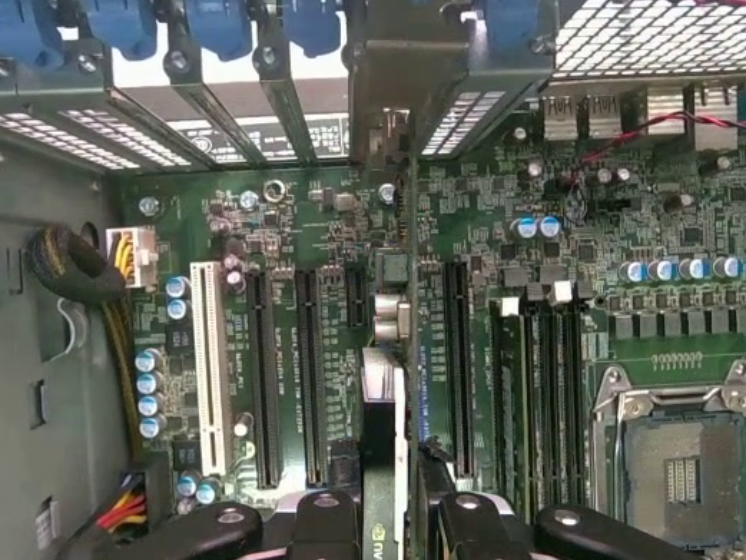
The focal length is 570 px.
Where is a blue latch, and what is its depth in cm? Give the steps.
Position in the image: (212, 5)
Edges: (187, 20), (245, 8)
Span in the image = √((245 − 187)² + (20 − 8)²) = 59 px
Real span ≈ 1.2 cm
Distance from the camera = focal length × real span ÷ span in the image = 570 × 1.2 ÷ 59 = 11.6 cm
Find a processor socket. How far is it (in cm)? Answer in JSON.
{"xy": [685, 469], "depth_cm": 24.2}
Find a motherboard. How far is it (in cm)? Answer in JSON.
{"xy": [592, 218], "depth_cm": 23.9}
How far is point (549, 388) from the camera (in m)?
0.24
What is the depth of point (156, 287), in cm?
23.6
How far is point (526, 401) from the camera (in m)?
0.24
